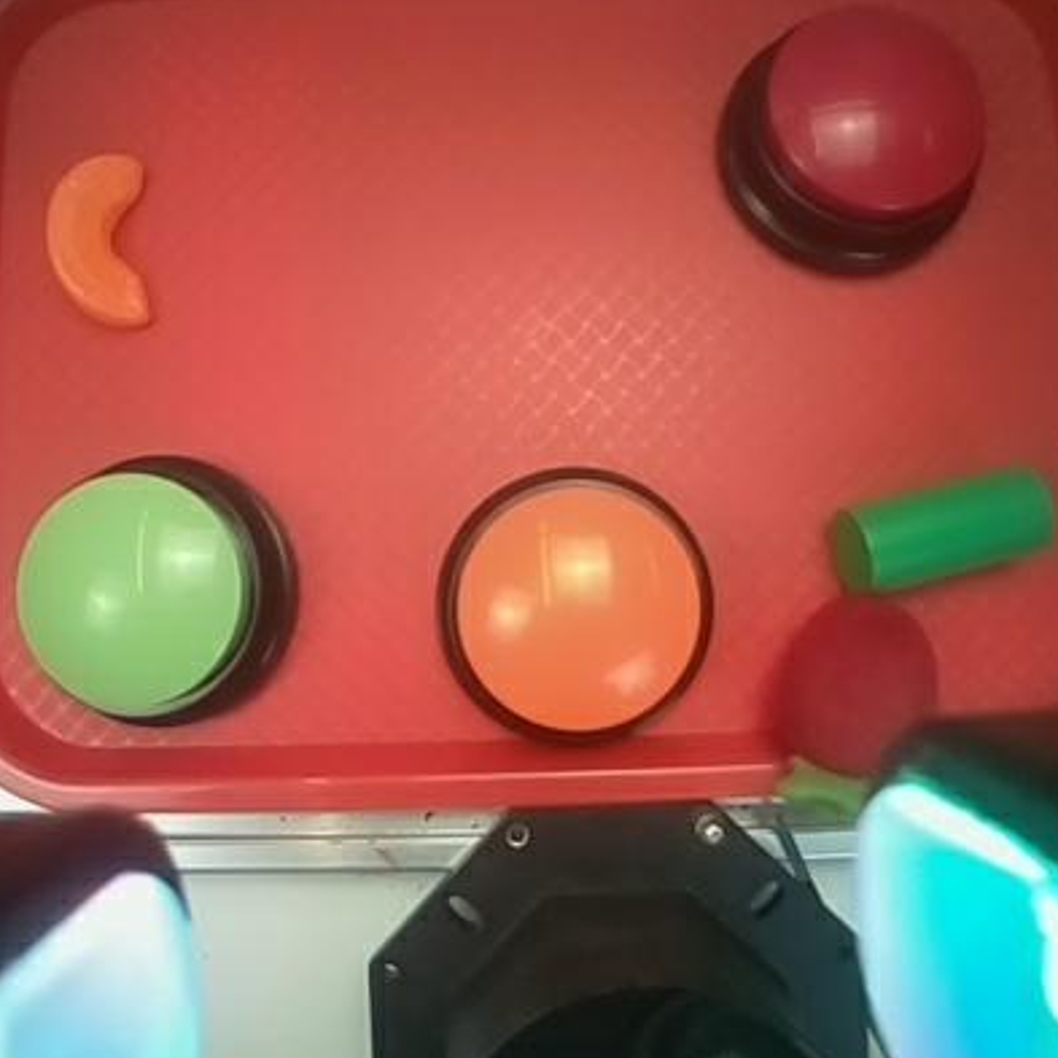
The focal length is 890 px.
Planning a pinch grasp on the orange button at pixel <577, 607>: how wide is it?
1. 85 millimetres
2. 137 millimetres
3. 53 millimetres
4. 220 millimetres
1.
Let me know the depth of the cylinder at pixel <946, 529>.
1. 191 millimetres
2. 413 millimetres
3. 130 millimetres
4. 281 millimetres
4.
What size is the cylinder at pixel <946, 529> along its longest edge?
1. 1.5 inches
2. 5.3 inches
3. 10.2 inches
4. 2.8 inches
4.
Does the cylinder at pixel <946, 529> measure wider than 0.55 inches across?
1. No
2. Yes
2.
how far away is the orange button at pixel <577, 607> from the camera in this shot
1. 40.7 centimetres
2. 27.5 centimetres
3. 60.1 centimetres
2.
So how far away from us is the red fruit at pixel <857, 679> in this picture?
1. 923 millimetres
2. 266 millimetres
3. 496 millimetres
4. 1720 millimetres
2.
